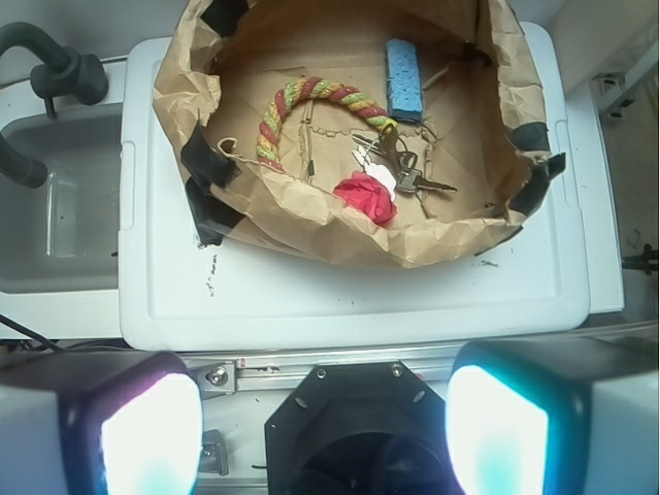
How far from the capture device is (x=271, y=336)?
286 millimetres

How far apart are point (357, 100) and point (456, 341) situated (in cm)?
22.0

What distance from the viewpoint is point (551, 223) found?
0.922 ft

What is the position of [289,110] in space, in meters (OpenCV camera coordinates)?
(-0.021, -0.124, 0.296)

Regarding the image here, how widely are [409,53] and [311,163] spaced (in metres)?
0.128

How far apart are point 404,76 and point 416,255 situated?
6.88 inches

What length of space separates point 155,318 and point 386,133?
0.844 ft

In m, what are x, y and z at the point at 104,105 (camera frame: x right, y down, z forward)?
(-0.206, -0.145, 0.320)

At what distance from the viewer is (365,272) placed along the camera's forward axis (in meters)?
0.286

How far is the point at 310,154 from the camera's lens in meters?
0.297

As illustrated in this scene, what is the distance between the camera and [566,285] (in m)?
0.276

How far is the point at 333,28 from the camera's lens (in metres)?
0.296

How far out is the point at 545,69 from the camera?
0.293m

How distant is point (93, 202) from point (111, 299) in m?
0.094

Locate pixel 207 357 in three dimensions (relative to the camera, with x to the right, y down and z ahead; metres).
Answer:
(-0.090, 0.089, 0.287)

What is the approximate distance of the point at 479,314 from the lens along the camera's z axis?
27.8 cm

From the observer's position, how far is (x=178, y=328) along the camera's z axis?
29.1cm

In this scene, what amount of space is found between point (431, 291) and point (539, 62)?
0.237m
